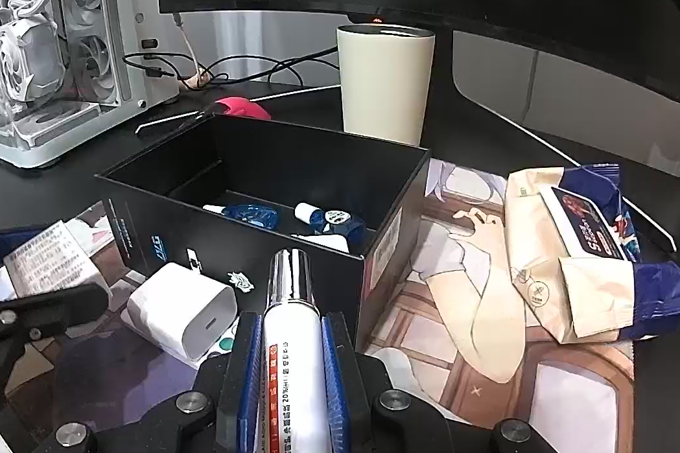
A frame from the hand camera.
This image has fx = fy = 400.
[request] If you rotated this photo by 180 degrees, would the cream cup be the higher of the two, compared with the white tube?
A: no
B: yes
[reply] A
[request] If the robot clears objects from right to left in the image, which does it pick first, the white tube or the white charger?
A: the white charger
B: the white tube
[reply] B
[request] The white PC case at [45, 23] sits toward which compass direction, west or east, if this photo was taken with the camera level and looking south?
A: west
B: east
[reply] B
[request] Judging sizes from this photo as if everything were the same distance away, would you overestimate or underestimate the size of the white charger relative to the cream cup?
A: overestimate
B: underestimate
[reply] A
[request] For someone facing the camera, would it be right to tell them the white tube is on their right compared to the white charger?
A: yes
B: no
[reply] B
